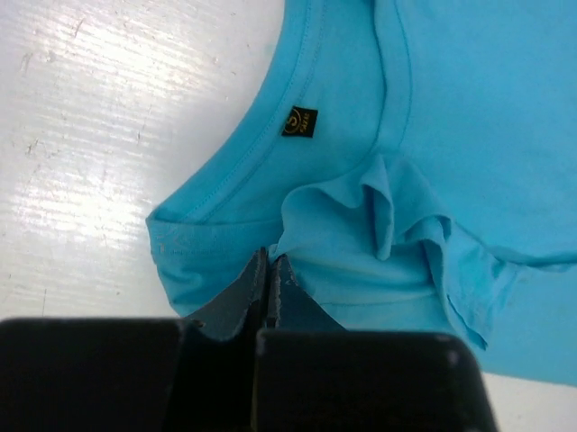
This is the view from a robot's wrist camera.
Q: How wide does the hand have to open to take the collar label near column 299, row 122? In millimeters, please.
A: 16 millimeters
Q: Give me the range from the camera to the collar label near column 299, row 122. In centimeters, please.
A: 19.2 centimeters
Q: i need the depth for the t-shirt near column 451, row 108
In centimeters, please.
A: 21.3 centimeters
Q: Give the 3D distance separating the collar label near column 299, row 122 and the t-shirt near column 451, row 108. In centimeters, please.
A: 9.7 centimeters
